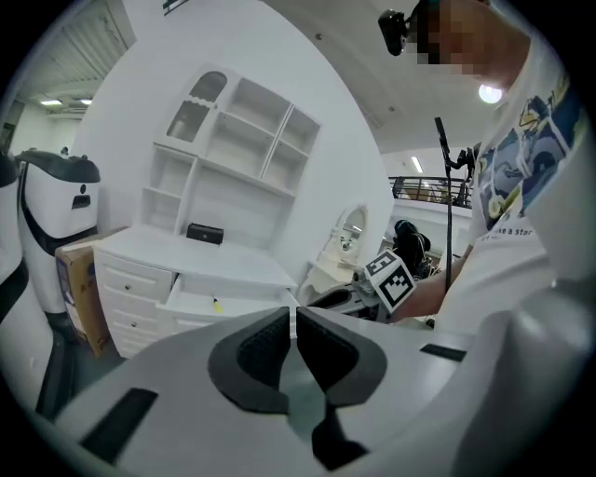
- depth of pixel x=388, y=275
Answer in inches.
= 7.2
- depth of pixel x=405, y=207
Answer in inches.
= 138.7
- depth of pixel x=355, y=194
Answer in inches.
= 60.6
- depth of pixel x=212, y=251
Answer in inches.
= 29.4
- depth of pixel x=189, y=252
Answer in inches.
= 23.7
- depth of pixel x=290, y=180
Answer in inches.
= 42.7
